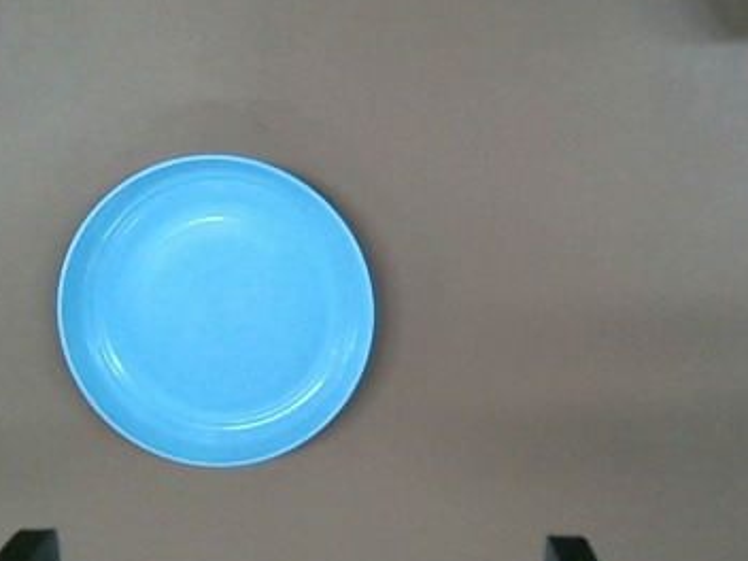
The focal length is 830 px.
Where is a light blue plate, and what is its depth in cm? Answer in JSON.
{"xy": [215, 294], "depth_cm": 53.8}
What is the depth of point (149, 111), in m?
0.529
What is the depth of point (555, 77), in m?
0.525
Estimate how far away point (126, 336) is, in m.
0.540
